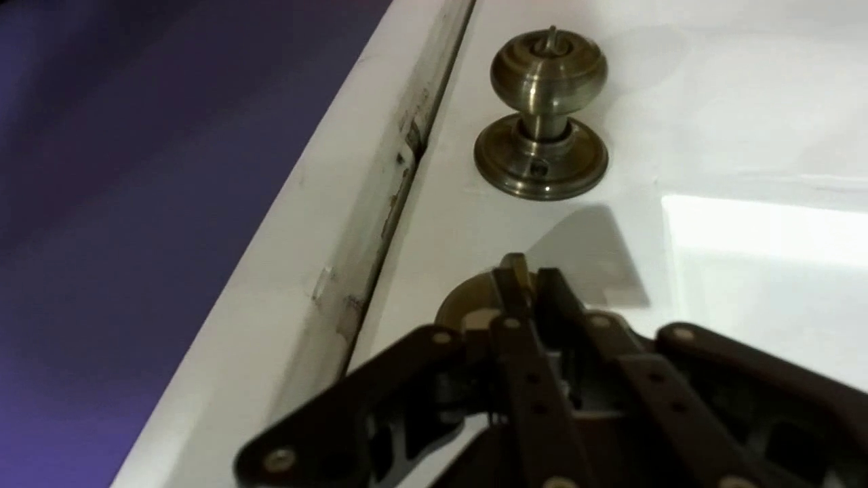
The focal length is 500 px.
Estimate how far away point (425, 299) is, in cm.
20.3
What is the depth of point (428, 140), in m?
0.279
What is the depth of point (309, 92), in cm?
30.5
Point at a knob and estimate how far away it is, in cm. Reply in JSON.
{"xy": [540, 154], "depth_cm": 24.1}
